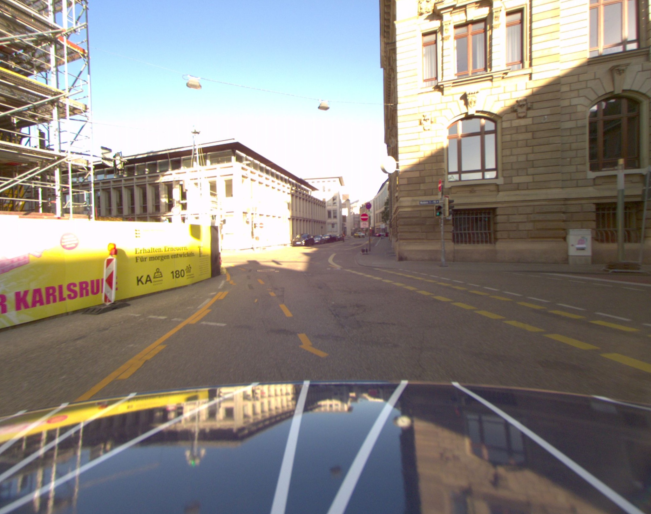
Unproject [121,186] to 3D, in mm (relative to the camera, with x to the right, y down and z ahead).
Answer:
(-24374, -8351, 32423)

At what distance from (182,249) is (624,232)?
1659 centimetres

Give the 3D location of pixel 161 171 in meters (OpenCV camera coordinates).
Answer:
(-18.10, -9.36, 30.15)

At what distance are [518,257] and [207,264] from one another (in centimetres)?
1408

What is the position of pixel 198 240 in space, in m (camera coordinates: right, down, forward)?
(-4.39, -0.58, 9.64)

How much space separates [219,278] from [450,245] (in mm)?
11466

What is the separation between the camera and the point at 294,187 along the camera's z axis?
43781 millimetres

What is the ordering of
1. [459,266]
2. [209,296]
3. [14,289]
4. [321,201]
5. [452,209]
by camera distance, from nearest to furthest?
[14,289] < [209,296] < [459,266] < [452,209] < [321,201]

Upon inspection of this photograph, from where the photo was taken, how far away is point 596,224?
45.4 feet

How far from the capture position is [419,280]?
10.0m

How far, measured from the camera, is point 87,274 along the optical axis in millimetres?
6226

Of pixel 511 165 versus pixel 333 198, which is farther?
pixel 333 198

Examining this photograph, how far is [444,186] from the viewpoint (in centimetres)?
1509

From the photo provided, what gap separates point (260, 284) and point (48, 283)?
18.1 ft

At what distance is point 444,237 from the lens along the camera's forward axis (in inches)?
605

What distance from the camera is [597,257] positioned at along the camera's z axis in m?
13.8

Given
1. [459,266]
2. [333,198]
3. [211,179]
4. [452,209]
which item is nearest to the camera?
[459,266]

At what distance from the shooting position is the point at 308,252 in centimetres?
2364

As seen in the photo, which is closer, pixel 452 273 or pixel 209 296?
pixel 209 296

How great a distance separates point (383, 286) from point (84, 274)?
7570 mm

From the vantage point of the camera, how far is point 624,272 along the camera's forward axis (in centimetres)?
1184

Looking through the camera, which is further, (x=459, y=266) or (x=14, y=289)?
(x=459, y=266)

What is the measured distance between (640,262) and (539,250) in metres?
3.12
